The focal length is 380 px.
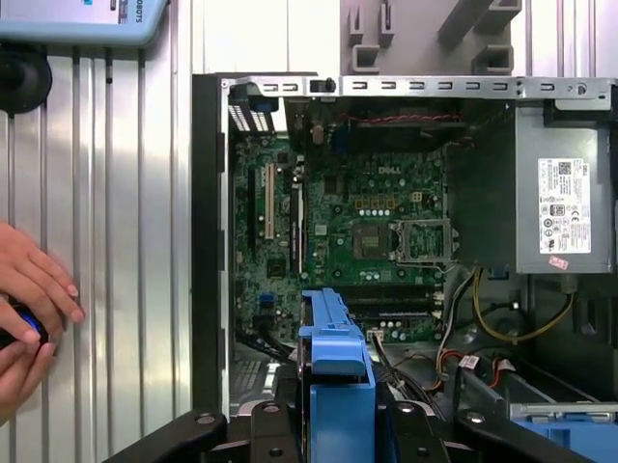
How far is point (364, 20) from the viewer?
46.0 cm

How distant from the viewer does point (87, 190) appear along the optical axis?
46.4 cm

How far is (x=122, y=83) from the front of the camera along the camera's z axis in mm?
466

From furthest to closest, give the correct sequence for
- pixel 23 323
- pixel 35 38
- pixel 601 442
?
pixel 35 38
pixel 23 323
pixel 601 442

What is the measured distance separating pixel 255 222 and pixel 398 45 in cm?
27.6

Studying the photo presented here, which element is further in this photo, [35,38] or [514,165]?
[35,38]

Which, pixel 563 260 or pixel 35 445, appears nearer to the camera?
pixel 563 260

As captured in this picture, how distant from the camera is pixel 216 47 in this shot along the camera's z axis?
468 mm

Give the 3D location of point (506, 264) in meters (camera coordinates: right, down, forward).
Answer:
(0.170, 0.025, 0.325)

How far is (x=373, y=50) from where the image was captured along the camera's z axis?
428 mm

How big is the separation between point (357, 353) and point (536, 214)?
0.253 m

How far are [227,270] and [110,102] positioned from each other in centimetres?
31.5

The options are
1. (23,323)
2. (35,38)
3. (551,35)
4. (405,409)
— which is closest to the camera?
(405,409)

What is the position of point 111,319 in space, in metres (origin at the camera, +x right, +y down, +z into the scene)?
(-0.238, 0.103, 0.465)

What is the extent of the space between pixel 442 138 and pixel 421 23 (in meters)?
0.200

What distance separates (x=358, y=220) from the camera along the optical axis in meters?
0.448

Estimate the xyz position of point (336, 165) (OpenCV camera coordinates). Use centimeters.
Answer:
(3.5, -8.2, 44.9)

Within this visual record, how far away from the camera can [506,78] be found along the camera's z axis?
0.970 ft

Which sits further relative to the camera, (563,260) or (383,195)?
(383,195)

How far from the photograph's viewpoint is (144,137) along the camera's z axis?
1.529 feet

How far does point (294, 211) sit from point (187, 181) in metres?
0.163

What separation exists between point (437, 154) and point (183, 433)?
0.425m

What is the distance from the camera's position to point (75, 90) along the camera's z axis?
0.469 metres
